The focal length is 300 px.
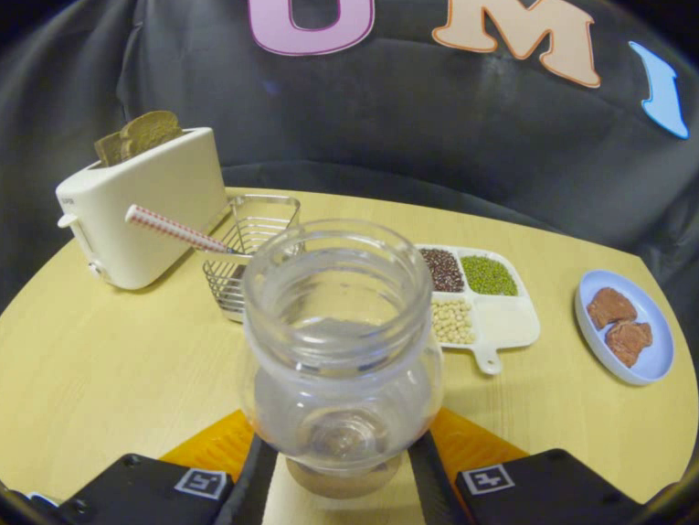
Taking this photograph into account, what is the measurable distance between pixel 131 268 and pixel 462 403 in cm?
36.6

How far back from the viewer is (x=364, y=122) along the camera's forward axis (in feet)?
1.78

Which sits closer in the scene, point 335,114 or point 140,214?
point 140,214

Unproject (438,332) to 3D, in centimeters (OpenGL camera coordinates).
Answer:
(7.7, -6.8, -24.3)

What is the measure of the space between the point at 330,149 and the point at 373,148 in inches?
3.68

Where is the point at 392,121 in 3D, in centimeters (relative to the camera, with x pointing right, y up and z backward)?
(8.4, 32.2, -52.8)

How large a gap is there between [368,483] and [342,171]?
2.058 ft

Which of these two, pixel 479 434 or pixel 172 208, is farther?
pixel 172 208

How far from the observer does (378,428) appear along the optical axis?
0.281 ft

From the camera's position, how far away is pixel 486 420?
7.55 inches

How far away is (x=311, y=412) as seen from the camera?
0.09 m

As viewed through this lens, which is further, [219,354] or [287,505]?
[219,354]

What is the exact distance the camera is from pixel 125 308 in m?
0.27

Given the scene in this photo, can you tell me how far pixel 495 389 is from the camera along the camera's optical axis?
21.4 cm

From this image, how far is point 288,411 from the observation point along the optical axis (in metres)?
0.09

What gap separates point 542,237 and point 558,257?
0.06 metres

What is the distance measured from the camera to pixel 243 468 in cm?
7.3

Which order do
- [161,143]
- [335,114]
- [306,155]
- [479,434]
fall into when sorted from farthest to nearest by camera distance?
1. [306,155]
2. [335,114]
3. [161,143]
4. [479,434]

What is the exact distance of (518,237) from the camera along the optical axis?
40.4 centimetres

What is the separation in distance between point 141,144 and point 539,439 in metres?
0.55

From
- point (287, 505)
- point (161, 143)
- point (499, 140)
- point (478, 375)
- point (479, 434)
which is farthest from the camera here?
point (499, 140)

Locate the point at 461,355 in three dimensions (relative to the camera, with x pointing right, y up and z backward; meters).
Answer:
(0.101, -0.093, -0.243)

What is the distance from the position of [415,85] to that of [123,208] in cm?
52.4
